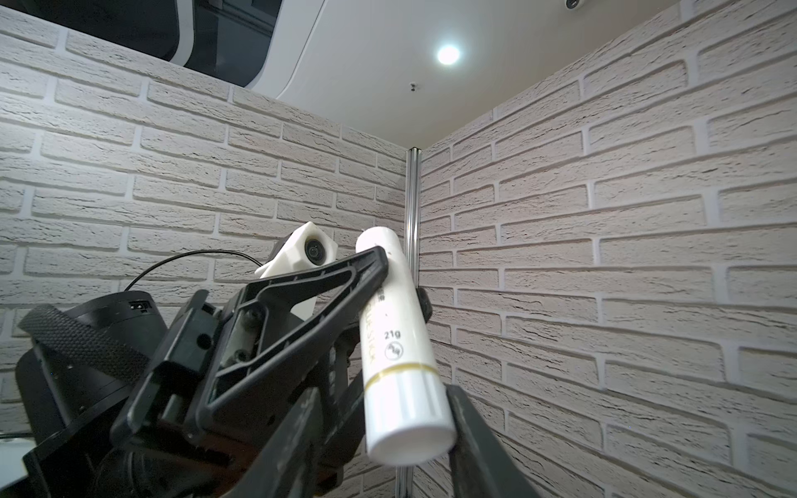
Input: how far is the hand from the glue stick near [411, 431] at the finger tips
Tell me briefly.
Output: 25mm away.
